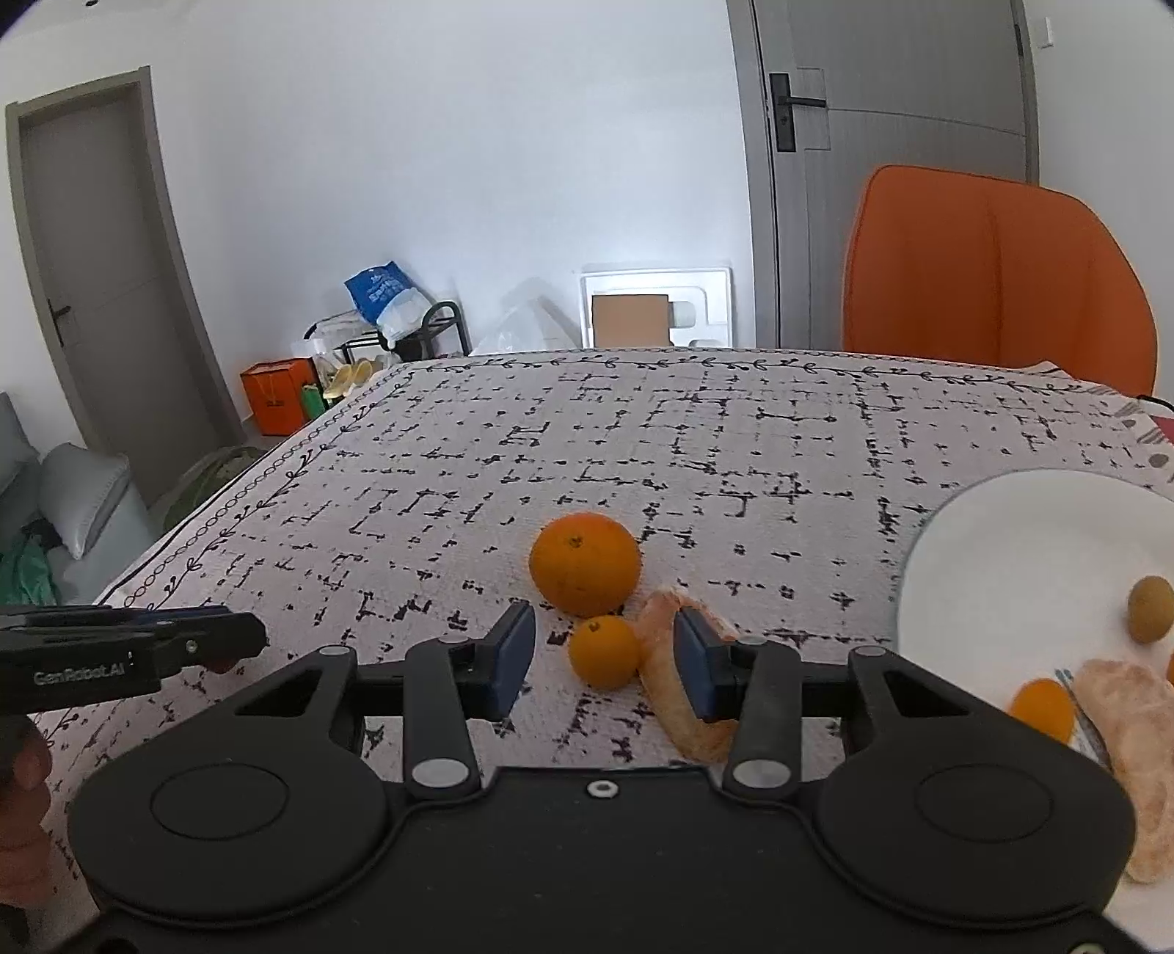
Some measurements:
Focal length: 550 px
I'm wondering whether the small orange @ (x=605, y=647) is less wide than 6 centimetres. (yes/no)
Yes

